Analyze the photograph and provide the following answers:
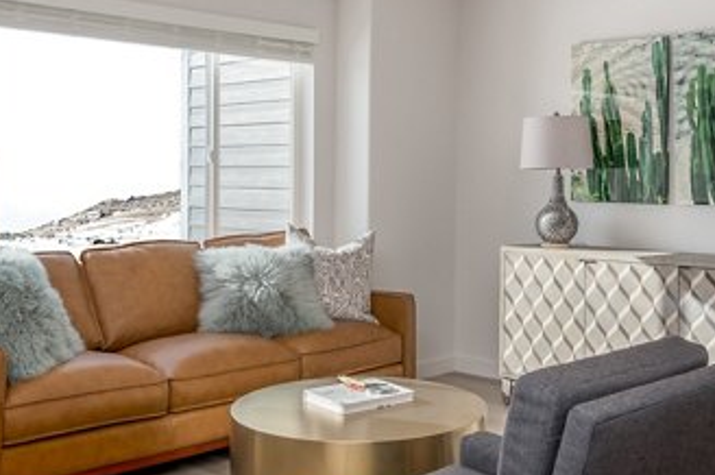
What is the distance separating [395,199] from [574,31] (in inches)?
54.0

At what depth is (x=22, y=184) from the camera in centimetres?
436

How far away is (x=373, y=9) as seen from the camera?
517cm

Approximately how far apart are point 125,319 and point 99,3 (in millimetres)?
1444

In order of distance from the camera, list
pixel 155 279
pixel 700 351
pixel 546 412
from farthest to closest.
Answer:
pixel 155 279, pixel 700 351, pixel 546 412

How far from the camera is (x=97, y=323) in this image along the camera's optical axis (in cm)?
412

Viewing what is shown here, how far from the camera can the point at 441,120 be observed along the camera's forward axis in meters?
5.59

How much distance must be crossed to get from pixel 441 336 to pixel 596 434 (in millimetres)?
4137

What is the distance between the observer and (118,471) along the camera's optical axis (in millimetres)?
3603

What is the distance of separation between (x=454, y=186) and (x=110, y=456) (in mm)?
2829

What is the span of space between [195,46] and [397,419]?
244 cm

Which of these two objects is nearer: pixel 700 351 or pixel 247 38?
pixel 700 351

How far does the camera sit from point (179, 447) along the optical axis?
378cm

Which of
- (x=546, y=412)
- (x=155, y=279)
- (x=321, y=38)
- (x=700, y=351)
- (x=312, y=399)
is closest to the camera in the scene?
(x=546, y=412)

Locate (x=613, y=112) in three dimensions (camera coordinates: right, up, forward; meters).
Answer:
(1.34, 0.65, 4.81)

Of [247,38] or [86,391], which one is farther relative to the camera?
[247,38]

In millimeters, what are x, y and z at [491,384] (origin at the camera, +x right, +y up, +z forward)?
(767, -834, 5397)

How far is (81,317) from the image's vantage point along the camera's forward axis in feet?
13.3

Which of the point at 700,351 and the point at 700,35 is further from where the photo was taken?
the point at 700,35

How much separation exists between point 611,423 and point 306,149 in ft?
12.9

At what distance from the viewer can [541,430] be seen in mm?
1660

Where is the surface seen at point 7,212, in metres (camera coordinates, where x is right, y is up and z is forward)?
(-1.55, 0.12, 4.32)

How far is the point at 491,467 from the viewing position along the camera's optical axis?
254 centimetres
